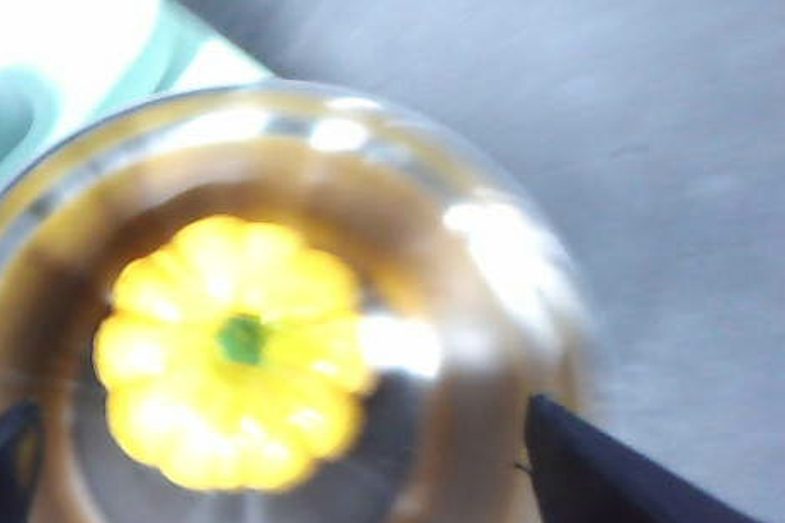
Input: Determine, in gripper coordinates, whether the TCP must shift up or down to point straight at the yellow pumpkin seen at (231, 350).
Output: down
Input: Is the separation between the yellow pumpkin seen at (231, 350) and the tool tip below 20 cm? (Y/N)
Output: Y
